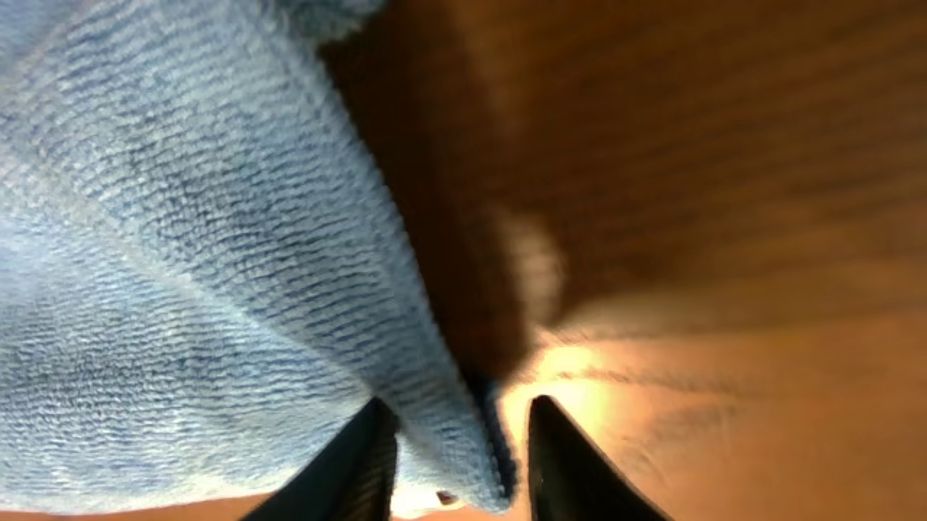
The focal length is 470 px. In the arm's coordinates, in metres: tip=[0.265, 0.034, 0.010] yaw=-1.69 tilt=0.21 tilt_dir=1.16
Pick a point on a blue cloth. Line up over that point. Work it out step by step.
Blue cloth: at (213, 306)
Going straight down, the gripper lands at: (479, 362)
Error right in the picture ≈ -0.065 m
Error up in the picture ≈ 0.013 m
Picture right, in the arm's axes = (cos(yaw), sin(yaw)) = (cos(-1.69), sin(-1.69)) = (-0.119, -0.993)
Picture up, in the arm's axes = (-sin(yaw), cos(yaw)) = (0.993, -0.119)
Move = error right × picture right + error up × picture up = -0.065 × (-0.119, -0.993) + 0.013 × (0.993, -0.119) = (0.021, 0.063) m
Target = tip + move = (0.265, 0.034) + (0.021, 0.063) = (0.286, 0.097) m
Distance to move = √(0.021² + 0.063²) = 0.066 m
Lined up to begin with (within 0.02 m)? 0.066 ≥ 0.02, so no
